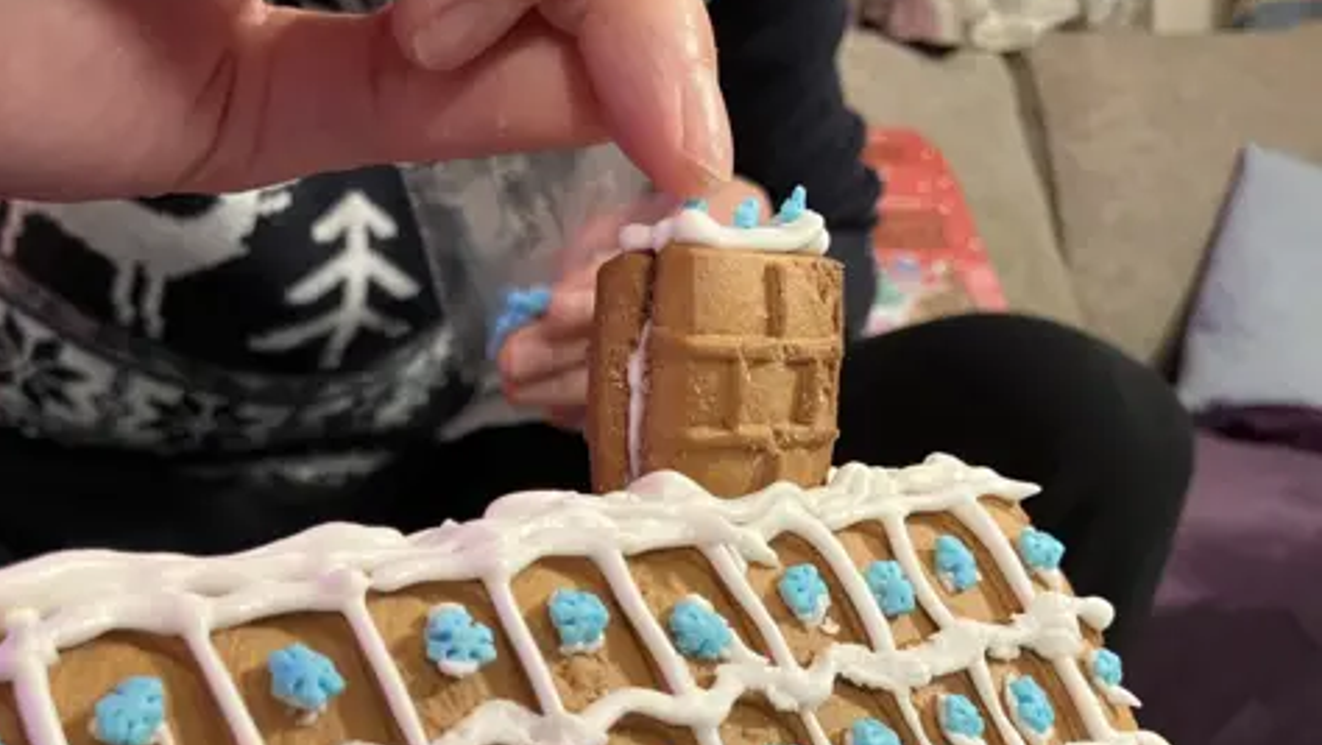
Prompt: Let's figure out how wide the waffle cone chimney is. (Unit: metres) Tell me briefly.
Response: Somewhere near 0.033 meters.

